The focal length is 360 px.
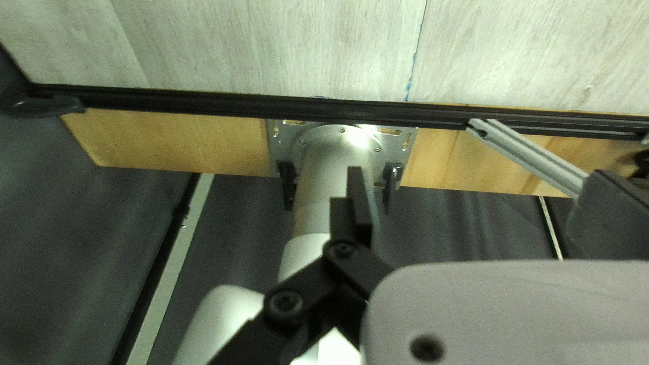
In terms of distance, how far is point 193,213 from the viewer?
0.746m

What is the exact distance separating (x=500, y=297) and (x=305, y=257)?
307 millimetres

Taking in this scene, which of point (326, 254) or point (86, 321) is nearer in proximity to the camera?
point (326, 254)

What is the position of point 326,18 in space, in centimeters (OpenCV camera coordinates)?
(0.5, -15.8, 35.0)

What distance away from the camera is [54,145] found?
0.512m

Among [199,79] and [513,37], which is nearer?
[513,37]

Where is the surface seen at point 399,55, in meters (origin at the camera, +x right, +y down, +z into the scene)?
(0.080, -0.131, 0.377)

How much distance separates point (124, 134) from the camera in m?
0.507

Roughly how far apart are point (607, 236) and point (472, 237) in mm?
617

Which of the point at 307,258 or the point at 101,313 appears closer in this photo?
the point at 307,258

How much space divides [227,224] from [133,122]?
0.316 metres

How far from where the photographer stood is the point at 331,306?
105 millimetres

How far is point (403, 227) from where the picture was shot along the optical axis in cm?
70.5

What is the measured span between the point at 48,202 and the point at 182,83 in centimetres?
26.6

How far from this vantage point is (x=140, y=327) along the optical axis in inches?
24.87

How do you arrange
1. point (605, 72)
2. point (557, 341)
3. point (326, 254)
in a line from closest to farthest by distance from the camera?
point (557, 341) → point (326, 254) → point (605, 72)

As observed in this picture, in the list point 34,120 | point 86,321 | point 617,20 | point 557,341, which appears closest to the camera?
point 557,341

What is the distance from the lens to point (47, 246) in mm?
491

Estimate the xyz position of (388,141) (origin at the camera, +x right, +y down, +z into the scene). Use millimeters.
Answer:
(85, -52, 469)

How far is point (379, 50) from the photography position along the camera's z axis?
1.225 feet

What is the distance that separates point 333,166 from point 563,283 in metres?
0.343

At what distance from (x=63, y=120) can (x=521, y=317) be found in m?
0.603

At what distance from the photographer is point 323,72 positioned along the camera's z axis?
1.311 ft
